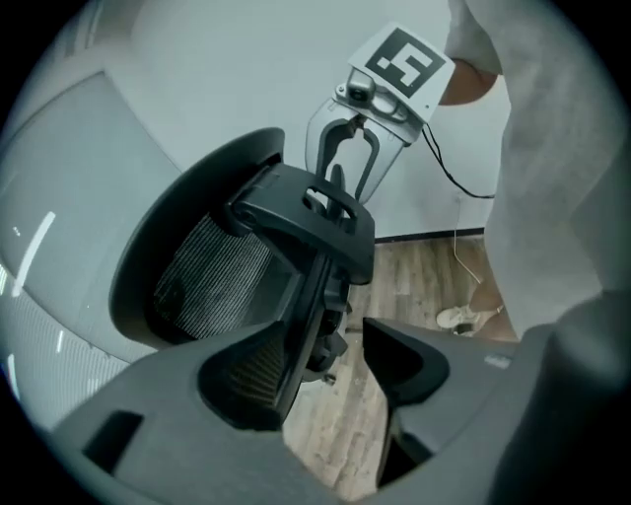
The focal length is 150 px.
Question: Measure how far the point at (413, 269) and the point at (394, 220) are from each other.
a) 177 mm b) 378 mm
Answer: b

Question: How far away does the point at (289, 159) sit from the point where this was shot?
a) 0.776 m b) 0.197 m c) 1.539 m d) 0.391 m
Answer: a

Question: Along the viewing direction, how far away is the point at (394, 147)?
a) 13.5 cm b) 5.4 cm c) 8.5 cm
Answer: a

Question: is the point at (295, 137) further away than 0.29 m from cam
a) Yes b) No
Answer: a

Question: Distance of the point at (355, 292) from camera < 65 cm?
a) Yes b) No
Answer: b

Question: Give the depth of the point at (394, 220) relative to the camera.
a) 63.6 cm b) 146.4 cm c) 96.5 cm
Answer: c

